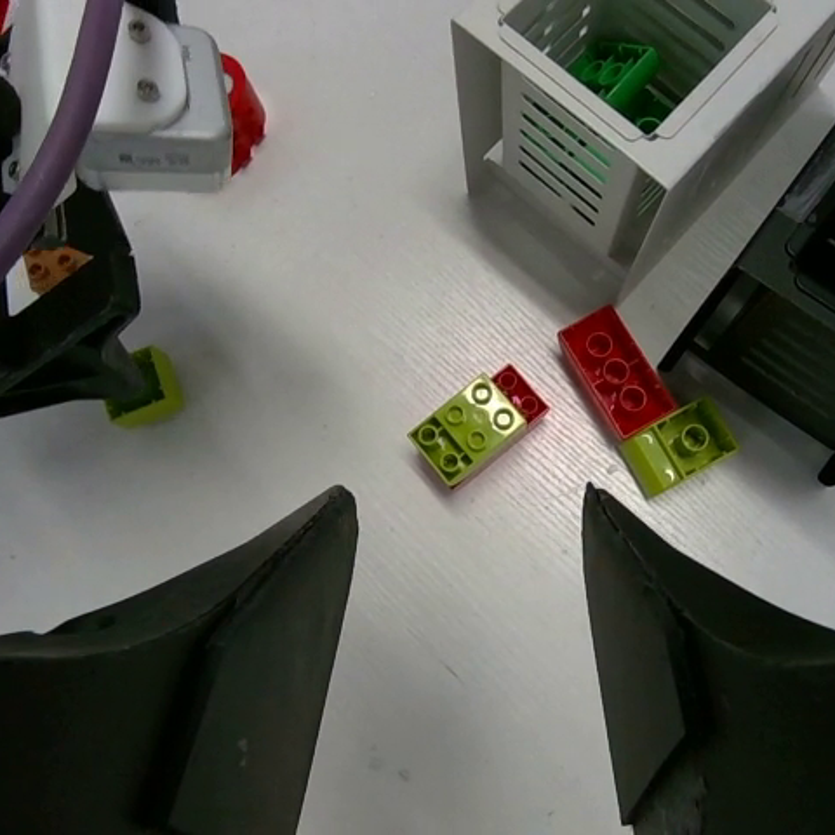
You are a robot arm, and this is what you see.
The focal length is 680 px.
**What is the forward (approach-axis) distance from the jaw tips to the green brick seen at (691,442)? Reply in plain English.**
The fingertips would draw even with the green brick seen at (691,442) after a forward move of 5.1in.

**left/right distance from the fingertips to the green brick seen at (691,442)
Reply in plain English.**
To line the gripper up with the green brick seen at (691,442), it needs to move 4.1in to the right.

